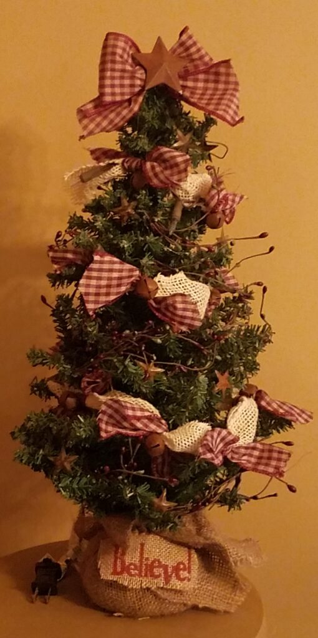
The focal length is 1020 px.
Q1. Give the true size of the red and white gingham bow at (132, 78) along its longest axis. I need it in meters.
A1. ~0.134 metres.

Q2. How much jaw opening does the small wooden star at (161, 66) require in meters?
A2. ~0.041 metres.

Q3. Where along the depth axis is the red and white gingham bow at (132, 78), counting from the camera in meters?
A3. ~0.840 metres.

Q4. What's the range from the camera to the small wooden star at (161, 66) in meters?
A4. ~0.841 metres.

